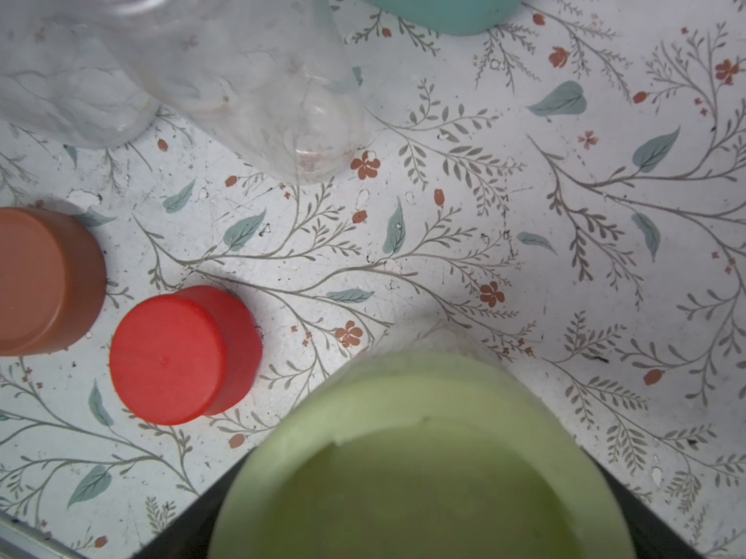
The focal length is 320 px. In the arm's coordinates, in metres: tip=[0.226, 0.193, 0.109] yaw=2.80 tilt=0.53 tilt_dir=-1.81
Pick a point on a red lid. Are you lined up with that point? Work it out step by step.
Red lid: at (185, 348)
Where the gripper would land: (430, 385)
Offset right in the image ≈ -0.128 m
Offset up in the image ≈ 0.022 m
Image right, in the arm's axes = (cos(yaw), sin(yaw)) = (cos(2.80), sin(2.80)) = (-0.942, 0.335)
Image up, in the arm's axes = (-sin(yaw), cos(yaw)) = (-0.335, -0.942)
Move = offset right × image right + offset up × image up = -0.128 × (-0.942, 0.335) + 0.022 × (-0.335, -0.942) = (0.113, -0.064) m
New position = tip + move = (0.226, 0.193) + (0.113, -0.064) = (0.339, 0.129) m
Distance to move = √(0.113² + (-0.064)²) = 0.130 m
Lined up (within 0.02 m)? 0.130 ≥ 0.02, so no
